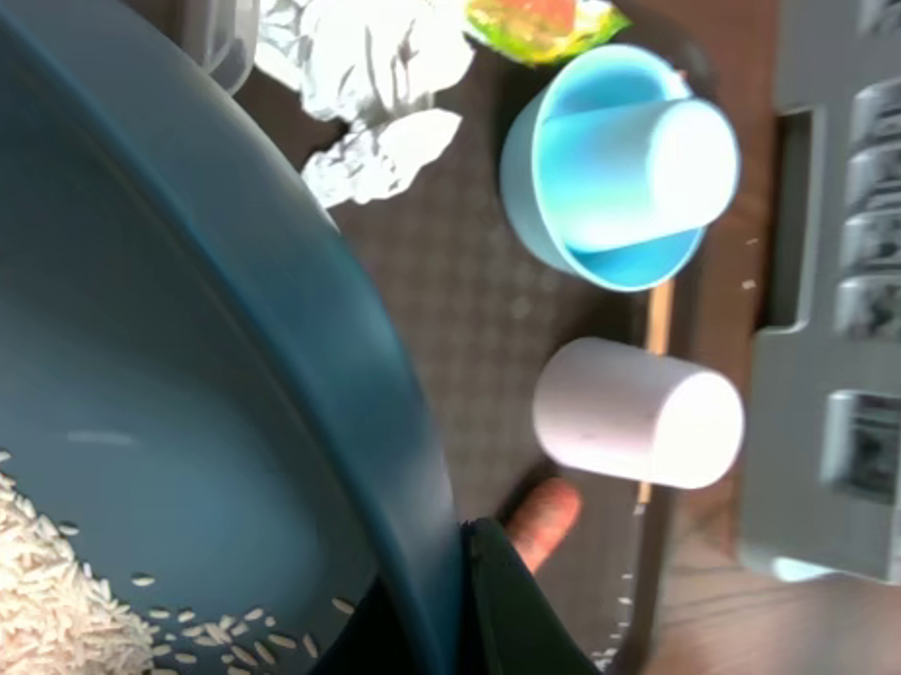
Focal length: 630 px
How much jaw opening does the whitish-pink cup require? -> 6.0cm or so.
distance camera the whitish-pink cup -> Somewhere near 29.3cm.
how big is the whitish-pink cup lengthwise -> About 10.2cm, I think.
